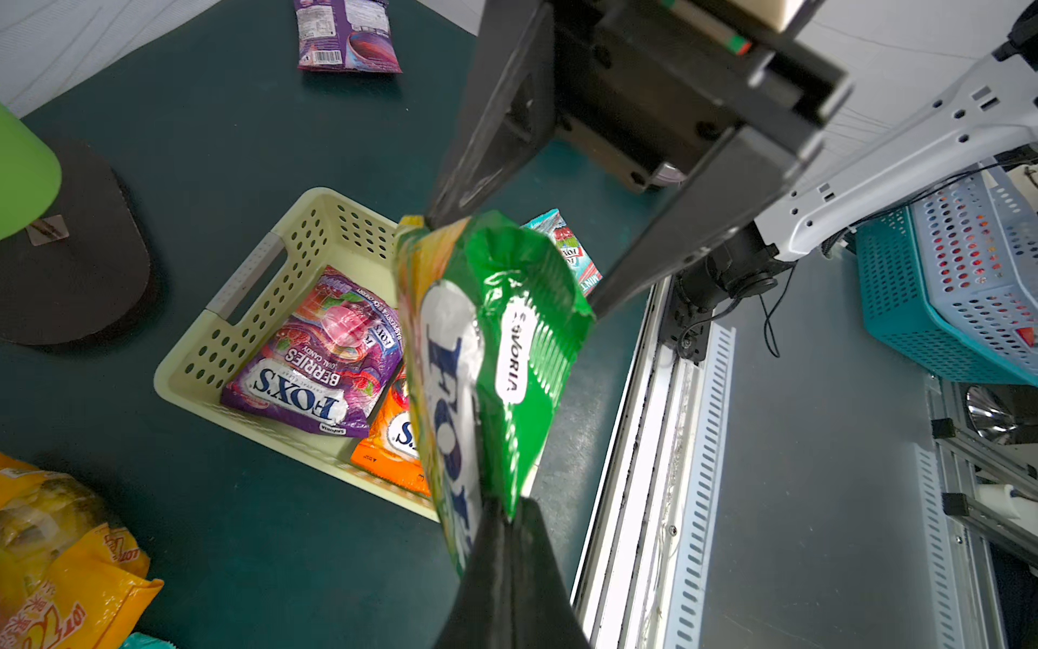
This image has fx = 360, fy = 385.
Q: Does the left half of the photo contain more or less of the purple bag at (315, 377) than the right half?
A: More.
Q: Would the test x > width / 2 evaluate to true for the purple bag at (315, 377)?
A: No.
